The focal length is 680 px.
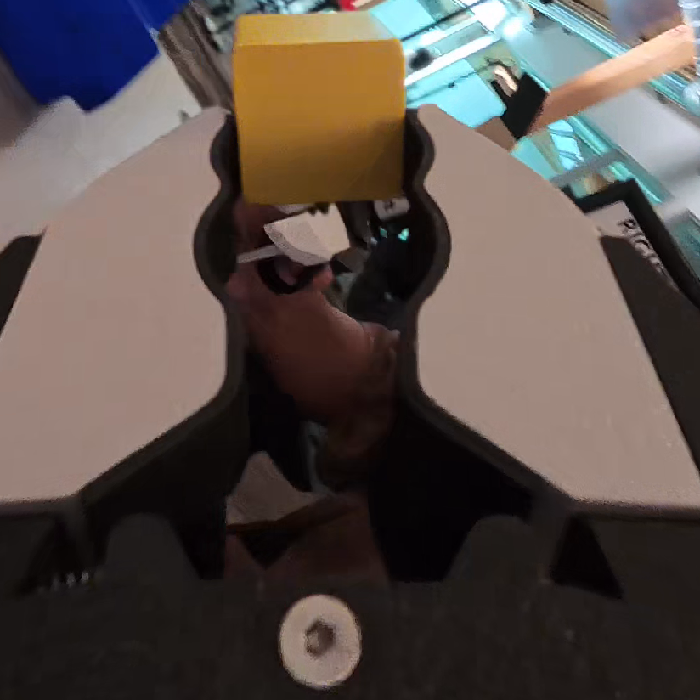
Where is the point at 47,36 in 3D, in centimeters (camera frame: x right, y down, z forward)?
(-20.5, -21.1, 41.5)

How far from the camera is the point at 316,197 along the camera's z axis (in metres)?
0.122

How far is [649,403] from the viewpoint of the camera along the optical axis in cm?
7.6

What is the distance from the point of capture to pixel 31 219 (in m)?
0.406

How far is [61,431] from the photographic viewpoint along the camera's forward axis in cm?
7.1

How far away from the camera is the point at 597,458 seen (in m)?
0.071

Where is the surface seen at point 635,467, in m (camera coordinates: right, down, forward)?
(0.027, 0.009, 0.071)

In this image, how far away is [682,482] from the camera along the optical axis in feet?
0.230

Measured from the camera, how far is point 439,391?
7.6 centimetres

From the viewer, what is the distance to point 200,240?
9.2cm

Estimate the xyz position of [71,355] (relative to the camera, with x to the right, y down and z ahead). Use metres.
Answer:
(-0.031, -0.001, 0.077)

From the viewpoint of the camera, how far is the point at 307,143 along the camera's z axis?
0.379 feet
